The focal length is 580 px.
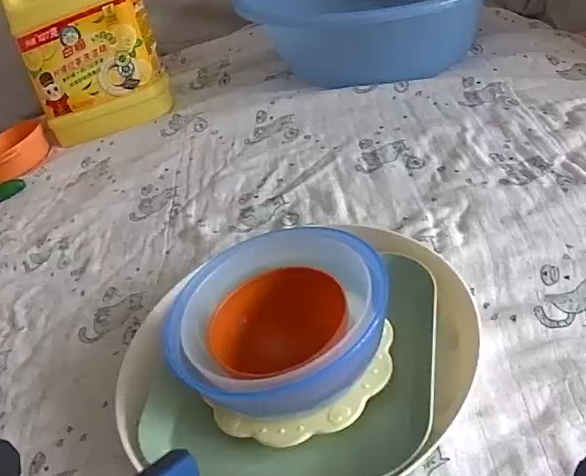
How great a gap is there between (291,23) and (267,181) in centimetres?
14.6

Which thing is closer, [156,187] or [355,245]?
[355,245]

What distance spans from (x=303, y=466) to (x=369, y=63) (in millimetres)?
382

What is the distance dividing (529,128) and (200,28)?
45.3 cm

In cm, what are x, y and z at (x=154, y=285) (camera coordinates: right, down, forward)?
(-9.5, 3.1, 38.8)

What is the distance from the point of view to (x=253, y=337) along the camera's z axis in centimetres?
26.9

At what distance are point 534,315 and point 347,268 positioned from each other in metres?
0.101

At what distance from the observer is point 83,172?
57.4cm

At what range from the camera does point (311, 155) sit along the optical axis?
47.2 centimetres

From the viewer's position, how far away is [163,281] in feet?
1.275

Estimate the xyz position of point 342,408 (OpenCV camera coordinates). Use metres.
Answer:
(0.021, 0.075, 0.248)

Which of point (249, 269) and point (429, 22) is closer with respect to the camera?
point (249, 269)

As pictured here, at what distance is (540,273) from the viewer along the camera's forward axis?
0.301 metres

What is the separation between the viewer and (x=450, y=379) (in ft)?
0.794

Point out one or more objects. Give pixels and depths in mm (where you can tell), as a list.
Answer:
- orange pump [90, 38]: 565 mm
- pale yellow scalloped plate [285, 429]: 250 mm
- pale green square plastic tray [417, 303]: 286 mm
- large blue plastic basin [371, 7]
- translucent white bowl [207, 350]: 257 mm
- round cream plate [460, 319]: 268 mm

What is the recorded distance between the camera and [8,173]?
0.611 m

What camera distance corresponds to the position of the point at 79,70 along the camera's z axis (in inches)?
23.04

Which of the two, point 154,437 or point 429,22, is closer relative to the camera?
point 154,437
